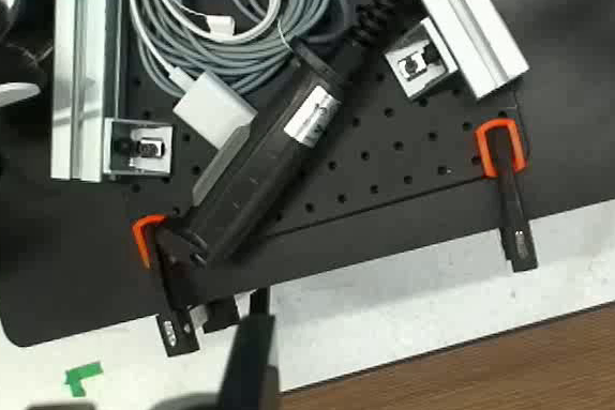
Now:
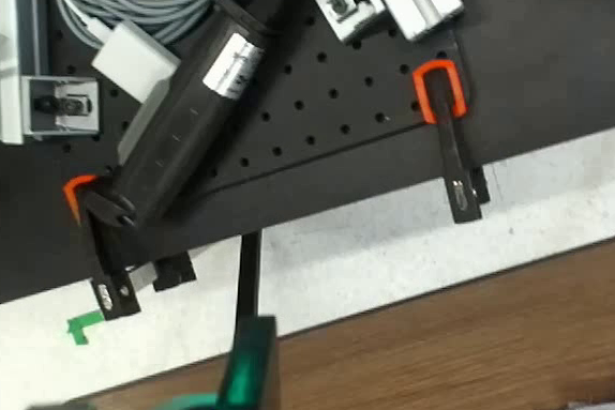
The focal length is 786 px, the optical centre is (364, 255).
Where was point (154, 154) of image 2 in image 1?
[231, 196]
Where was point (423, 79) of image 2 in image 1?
[485, 136]
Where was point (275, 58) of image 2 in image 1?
[346, 111]
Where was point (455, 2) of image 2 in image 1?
[523, 66]
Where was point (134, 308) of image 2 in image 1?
[194, 346]
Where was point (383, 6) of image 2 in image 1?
[455, 67]
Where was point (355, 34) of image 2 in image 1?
[423, 92]
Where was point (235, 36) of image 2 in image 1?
[317, 88]
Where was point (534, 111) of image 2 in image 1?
[585, 169]
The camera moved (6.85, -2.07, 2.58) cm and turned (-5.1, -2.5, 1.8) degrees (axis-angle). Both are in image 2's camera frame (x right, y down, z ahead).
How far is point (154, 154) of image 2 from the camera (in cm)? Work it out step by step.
Same point in image 1: (231, 196)
Lens distortion: small
With the camera's turn undone = (231, 196) rotated by (5.1, 2.5, -1.8) degrees = (262, 129)
Disparity in x = 262 - 154 = 108 px
Pixels from centre = 262 - 364 = -102 px
Depth = (focal length × move right - pixels from centre × move ahead) / disparity = (786 × 6.85 - (-102) × 2.58) / 108 = (5384.1 - (-263.16)) / 108 = 5647.26 / 108 = 52.3 cm
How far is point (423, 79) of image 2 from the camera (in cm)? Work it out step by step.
Same point in image 1: (485, 136)
Lens distortion: small
With the camera's turn undone = (485, 136) rotated by (5.1, 2.5, -1.8) degrees = (518, 58)
Disparity in x = 518 - 423 = 95 px
Pixels from centre = 518 - 364 = 154 px
Depth = (focal length × move right - pixels from centre × move ahead) / disparity = (786 × 6.85 - 154 × 2.58) / 95 = (5384.1 - 397.32) / 95 = 4986.78 / 95 = 52.5 cm
